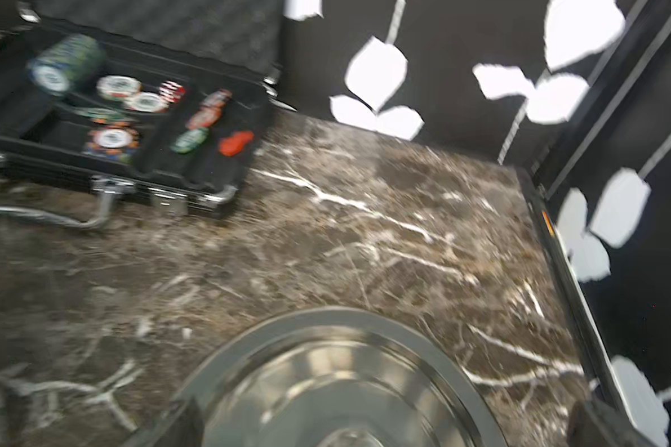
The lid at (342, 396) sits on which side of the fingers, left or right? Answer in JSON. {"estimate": "left"}
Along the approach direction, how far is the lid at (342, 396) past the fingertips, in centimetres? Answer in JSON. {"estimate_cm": 13.5}
